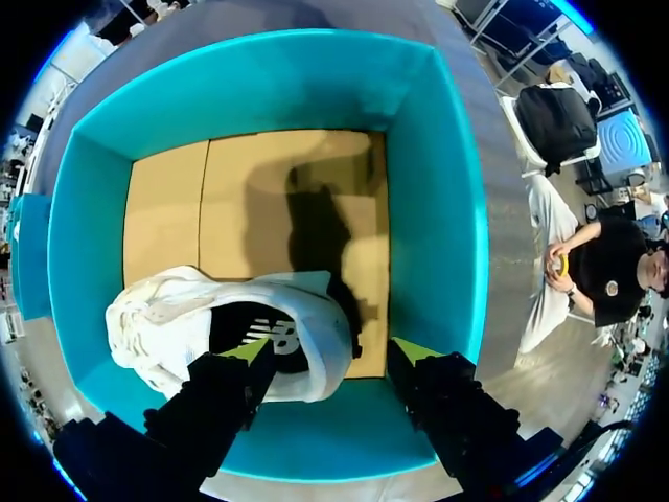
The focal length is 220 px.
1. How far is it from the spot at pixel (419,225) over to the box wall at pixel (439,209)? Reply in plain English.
roughly 1.2 inches
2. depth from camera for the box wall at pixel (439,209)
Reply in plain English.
Roughly 5.0 inches from the viewpoint.
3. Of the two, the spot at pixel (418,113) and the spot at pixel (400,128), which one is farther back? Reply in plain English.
The spot at pixel (400,128), by depth.
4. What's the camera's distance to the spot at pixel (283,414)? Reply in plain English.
About 6.0 inches.
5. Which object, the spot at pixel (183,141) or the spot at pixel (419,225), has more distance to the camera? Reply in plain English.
I think the spot at pixel (183,141).
